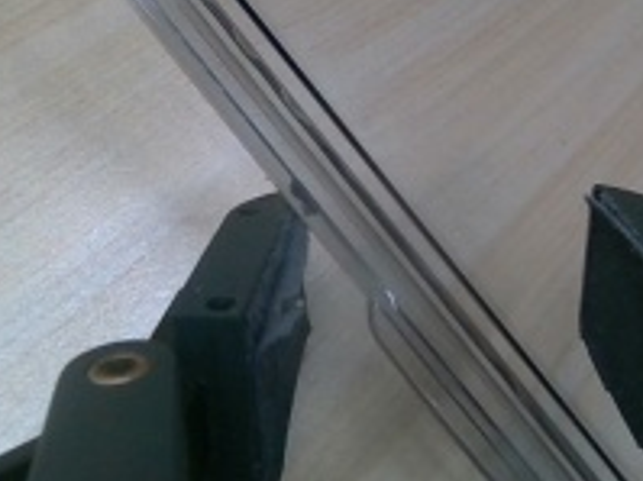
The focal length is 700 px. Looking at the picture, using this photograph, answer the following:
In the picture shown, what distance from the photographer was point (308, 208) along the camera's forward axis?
121 millimetres

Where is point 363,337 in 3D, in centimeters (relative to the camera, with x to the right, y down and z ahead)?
(0.7, 1.6, 11.9)

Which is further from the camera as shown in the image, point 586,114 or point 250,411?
point 586,114

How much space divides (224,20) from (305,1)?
0.018 m

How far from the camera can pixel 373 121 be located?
0.134m

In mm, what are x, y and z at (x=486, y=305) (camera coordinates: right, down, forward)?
(30, 12, 125)

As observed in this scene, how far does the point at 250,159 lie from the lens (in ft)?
0.415

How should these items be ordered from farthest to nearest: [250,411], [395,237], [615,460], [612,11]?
1. [612,11]
2. [395,237]
3. [615,460]
4. [250,411]

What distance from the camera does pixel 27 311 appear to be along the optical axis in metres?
0.111

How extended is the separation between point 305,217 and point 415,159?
0.027m

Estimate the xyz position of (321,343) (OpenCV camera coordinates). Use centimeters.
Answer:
(0.0, 1.7, 11.8)

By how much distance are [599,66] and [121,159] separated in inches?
4.03

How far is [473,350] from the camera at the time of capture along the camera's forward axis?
122mm

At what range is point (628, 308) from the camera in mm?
83

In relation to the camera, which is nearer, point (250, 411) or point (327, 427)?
point (250, 411)

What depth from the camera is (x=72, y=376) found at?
2.67 inches

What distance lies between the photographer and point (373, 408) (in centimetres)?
11.5

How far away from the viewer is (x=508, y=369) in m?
0.122

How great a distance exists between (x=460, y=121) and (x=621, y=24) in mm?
53

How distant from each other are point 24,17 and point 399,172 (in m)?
0.073

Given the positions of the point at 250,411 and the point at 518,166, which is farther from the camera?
the point at 518,166

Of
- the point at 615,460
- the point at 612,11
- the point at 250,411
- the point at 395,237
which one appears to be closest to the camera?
the point at 250,411

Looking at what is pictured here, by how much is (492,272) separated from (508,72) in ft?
0.149
